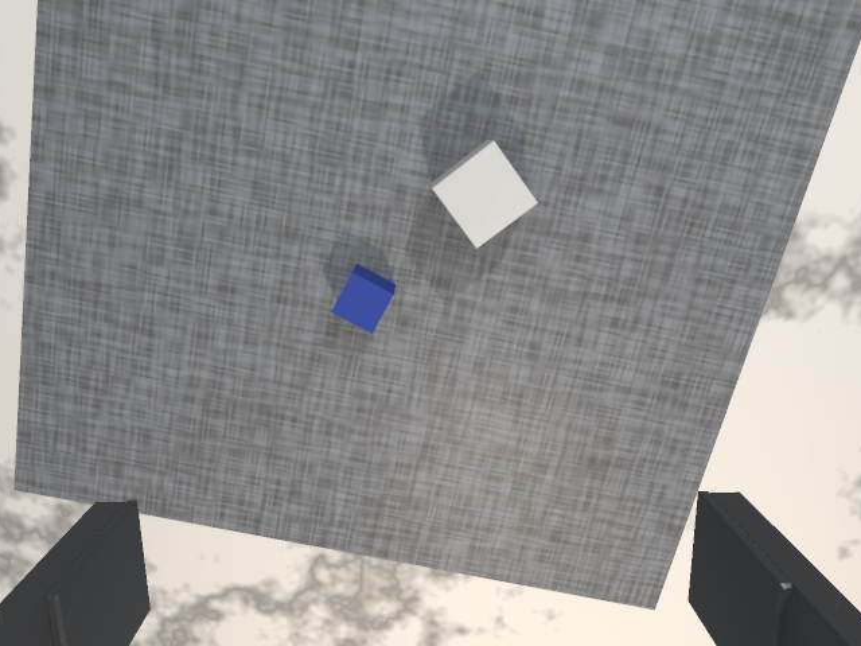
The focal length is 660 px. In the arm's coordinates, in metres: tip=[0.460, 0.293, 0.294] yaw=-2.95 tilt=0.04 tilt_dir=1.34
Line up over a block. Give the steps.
Block: at (363, 299)
Where the gripper would land: (422, 247)
Error right in the picture ≈ -0.033 m
Error up in the picture ≈ -0.025 m
Picture right, in the arm's axes = (cos(yaw), sin(yaw)) = (cos(-2.95), sin(-2.95)) = (-0.982, -0.190)
Picture up, in the arm's axes = (-sin(yaw), cos(yaw)) = (0.190, -0.982)
Move = error right × picture right + error up × picture up = -0.033 × (-0.982, -0.190) + (-0.025) × (0.190, -0.982) = (0.028, 0.031) m
New position = tip + move = (0.460, 0.293) + (0.028, 0.031) = (0.488, 0.324) m
Length of the move = √(0.028² + 0.031²) = 0.042 m
Lined up before the move (within 0.02 m)? 0.042 ≥ 0.02, so no
